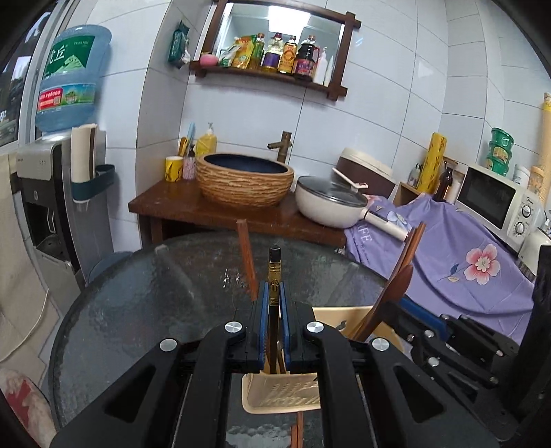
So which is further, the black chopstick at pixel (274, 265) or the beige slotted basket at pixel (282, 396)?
the beige slotted basket
